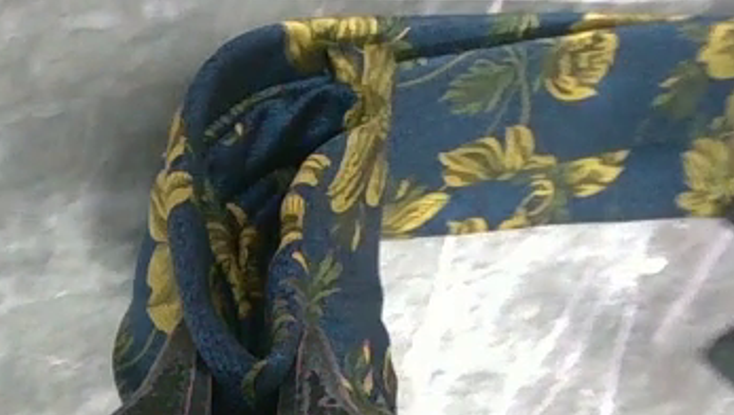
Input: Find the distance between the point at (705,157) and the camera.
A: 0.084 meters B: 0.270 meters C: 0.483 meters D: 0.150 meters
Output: B
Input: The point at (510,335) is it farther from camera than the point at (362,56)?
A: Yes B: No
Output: A
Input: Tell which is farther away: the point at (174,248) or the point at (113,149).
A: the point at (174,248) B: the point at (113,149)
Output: B
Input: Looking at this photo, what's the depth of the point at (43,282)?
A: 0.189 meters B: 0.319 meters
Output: A
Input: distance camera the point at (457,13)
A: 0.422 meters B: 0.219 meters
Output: B
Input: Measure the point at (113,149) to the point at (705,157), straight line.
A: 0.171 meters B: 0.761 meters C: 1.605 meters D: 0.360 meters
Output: A
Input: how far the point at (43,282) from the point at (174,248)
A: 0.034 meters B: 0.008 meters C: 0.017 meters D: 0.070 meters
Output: D
